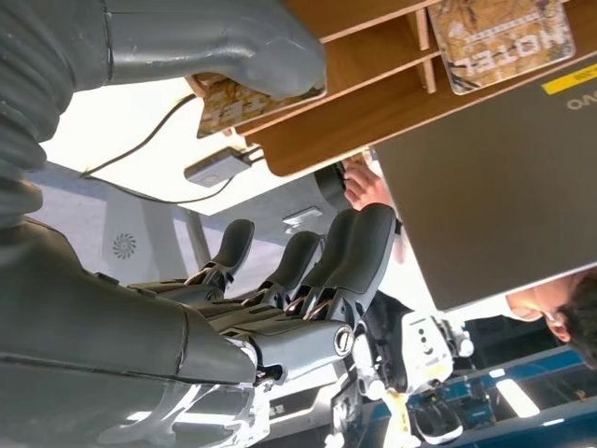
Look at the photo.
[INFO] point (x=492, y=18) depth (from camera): 17.3 centimetres
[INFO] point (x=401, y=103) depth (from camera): 20.9 centimetres
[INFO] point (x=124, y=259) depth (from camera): 142.5 centimetres
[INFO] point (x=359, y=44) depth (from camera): 19.4 centimetres
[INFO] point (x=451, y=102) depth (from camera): 20.0 centimetres
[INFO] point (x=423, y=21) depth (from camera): 17.0 centimetres
